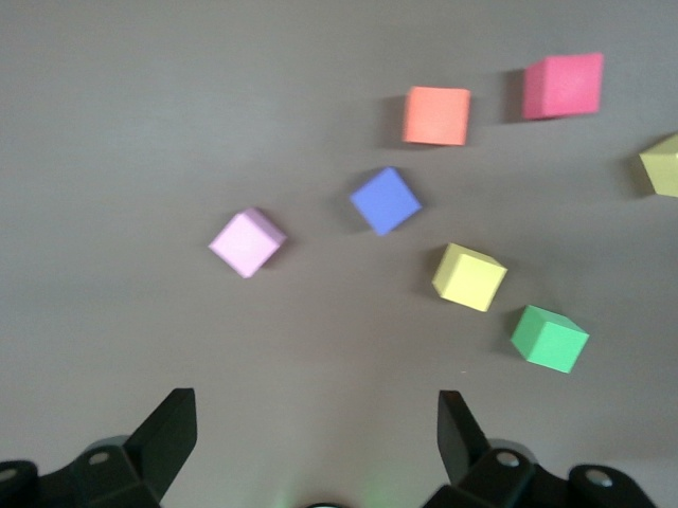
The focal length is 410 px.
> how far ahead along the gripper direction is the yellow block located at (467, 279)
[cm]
About 35.5 centimeters, forward only.
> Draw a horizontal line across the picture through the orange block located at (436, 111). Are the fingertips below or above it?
In the picture, the fingertips are below the orange block located at (436, 111).
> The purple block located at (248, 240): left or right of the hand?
Left, judging by the image.
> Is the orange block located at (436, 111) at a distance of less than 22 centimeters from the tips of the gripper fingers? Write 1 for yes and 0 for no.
0
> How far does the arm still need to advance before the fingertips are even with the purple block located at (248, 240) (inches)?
14.1 inches in the pointing direction.
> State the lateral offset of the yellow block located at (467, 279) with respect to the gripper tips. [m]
It comes to 0.168 meters to the right.
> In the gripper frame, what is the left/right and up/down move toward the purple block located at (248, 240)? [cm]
Shift 10.8 centimeters to the left and 5.4 centimeters up.
